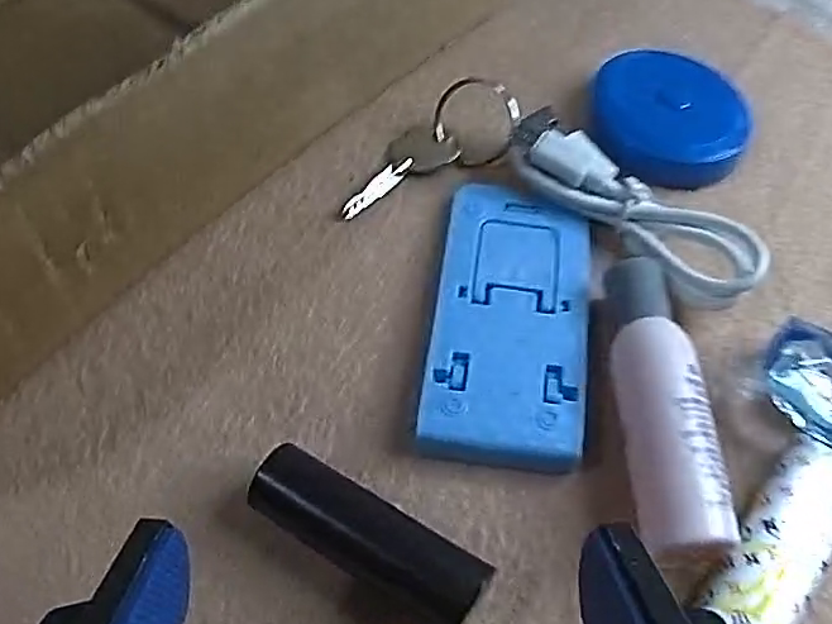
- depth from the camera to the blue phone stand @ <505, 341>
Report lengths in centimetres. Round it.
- 18 centimetres
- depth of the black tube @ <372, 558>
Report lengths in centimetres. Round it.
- 15 centimetres
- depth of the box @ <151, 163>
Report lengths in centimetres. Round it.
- 17 centimetres
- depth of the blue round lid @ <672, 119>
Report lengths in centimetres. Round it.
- 21 centimetres
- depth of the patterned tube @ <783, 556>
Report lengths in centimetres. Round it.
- 15 centimetres
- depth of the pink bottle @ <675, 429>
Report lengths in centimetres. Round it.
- 15 centimetres
